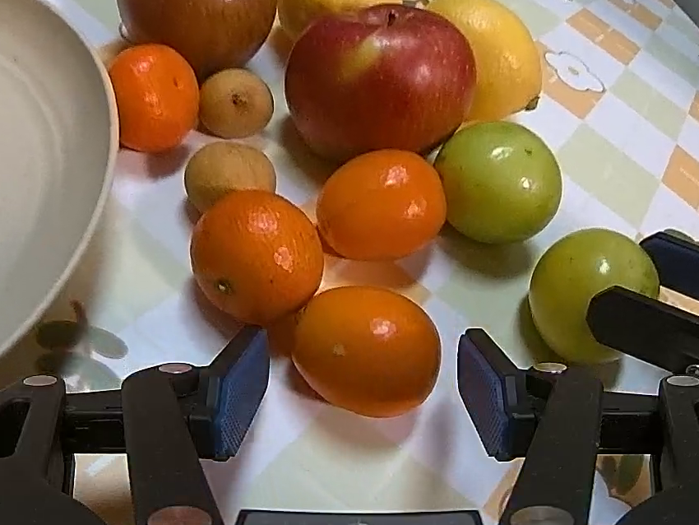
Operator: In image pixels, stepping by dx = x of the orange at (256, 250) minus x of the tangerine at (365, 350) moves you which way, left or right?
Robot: left
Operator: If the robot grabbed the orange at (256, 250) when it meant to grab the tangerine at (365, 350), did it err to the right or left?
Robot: left
